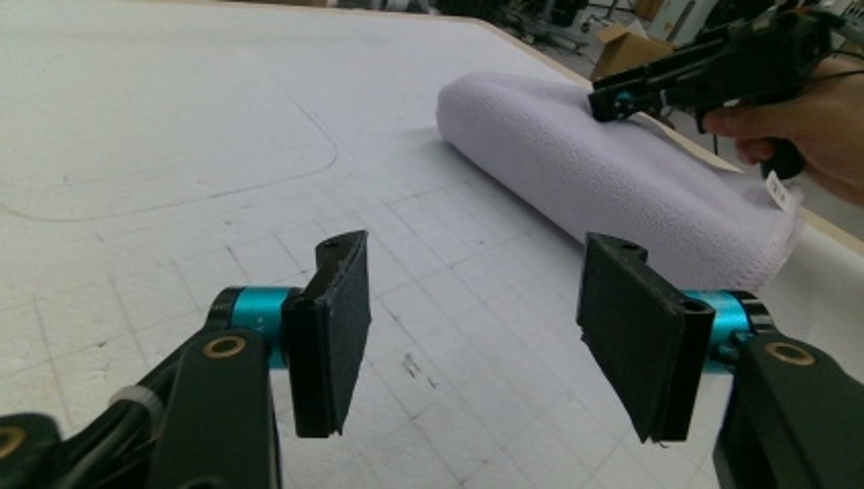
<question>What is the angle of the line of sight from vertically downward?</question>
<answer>51 degrees</answer>
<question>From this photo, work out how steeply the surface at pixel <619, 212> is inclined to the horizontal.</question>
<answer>73 degrees</answer>
